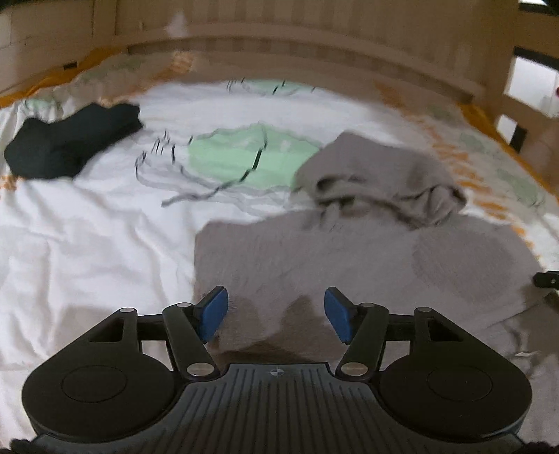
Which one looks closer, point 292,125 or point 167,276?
point 167,276

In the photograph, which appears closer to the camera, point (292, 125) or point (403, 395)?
point (403, 395)

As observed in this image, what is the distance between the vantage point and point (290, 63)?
880 millimetres

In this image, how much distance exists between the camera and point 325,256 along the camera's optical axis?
0.20m

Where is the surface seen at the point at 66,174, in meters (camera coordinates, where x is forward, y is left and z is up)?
(0.267, 0.293, 0.083)

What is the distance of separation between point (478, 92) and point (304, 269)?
1319 millimetres

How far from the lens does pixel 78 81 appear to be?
0.53 m

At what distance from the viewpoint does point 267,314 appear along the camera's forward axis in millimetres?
155

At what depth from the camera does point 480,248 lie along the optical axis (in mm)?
232

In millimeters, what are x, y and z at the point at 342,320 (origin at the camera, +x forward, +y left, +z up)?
(104, -28, -37)

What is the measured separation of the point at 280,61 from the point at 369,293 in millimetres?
1018

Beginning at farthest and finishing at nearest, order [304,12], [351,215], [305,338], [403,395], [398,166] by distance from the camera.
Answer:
[304,12] > [398,166] > [351,215] > [305,338] > [403,395]

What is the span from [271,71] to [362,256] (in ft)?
2.88

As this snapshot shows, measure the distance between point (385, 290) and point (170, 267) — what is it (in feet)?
0.55

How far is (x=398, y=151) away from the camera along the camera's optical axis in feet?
1.16

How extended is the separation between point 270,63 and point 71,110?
75.5 centimetres

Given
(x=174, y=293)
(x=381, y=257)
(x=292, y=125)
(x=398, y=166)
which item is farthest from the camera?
(x=292, y=125)

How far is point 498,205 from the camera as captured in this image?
34.0cm

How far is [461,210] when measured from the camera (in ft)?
1.02

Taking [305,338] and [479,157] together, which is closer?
[305,338]

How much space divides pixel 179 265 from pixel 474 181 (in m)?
0.53

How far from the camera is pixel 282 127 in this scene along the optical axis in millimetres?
466

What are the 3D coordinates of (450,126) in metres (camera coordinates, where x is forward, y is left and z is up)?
(0.681, -0.591, 0.363)
